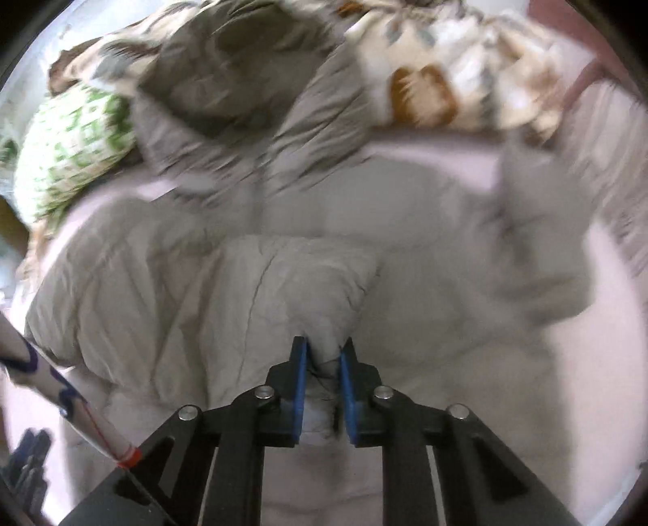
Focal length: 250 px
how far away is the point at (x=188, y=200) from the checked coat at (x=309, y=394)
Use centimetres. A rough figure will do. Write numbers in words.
Checked coat not visible
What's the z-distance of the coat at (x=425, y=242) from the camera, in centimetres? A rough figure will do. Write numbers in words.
Twenty centimetres
